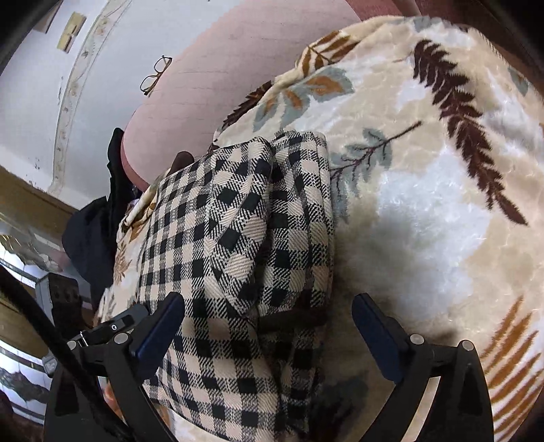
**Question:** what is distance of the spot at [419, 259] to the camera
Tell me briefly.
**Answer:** In camera coordinates, the spot at [419, 259] has a depth of 3.9 inches.

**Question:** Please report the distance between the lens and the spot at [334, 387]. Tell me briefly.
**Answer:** The distance between the lens and the spot at [334, 387] is 4.2 inches.

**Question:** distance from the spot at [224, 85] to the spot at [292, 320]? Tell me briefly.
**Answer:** Measured point to point, the spot at [224, 85] and the spot at [292, 320] are 15.0 inches apart.

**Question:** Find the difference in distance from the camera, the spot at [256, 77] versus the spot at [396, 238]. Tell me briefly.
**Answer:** The front-to-back separation from the spot at [396, 238] back to the spot at [256, 77] is 6.7 inches.

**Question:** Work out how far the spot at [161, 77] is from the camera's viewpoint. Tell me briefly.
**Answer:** The spot at [161, 77] appears at a camera distance of 13.2 inches.

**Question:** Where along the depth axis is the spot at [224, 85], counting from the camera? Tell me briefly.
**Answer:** The range from the camera to the spot at [224, 85] is 11.9 inches.

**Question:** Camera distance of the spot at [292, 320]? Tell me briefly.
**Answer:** The distance between the lens and the spot at [292, 320] is 4.7 inches.

